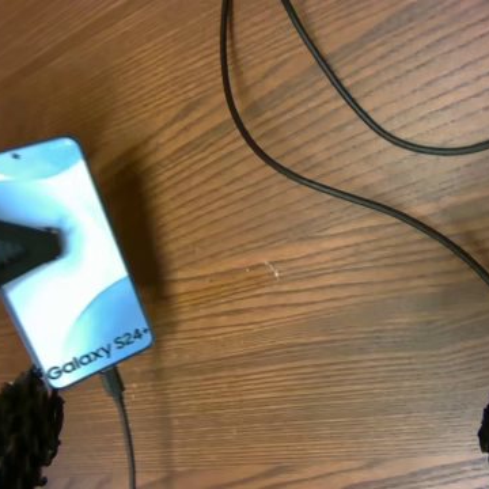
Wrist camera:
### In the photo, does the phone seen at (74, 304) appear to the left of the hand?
Yep.

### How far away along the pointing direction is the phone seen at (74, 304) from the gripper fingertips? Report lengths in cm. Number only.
17.3

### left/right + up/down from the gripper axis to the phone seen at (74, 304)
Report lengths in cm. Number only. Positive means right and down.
[-13.9, 8.6]

